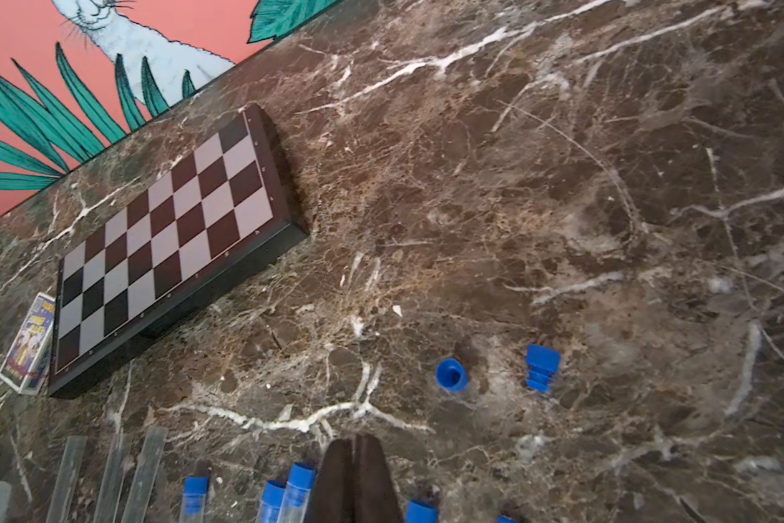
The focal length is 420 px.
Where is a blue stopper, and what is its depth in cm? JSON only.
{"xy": [450, 371], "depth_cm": 23.8}
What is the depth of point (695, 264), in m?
0.215
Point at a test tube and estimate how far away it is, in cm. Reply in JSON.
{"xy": [197, 483], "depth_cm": 29.3}
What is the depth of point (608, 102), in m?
0.271
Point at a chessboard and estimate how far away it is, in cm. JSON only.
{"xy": [205, 228], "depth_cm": 36.5}
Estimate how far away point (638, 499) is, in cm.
19.1
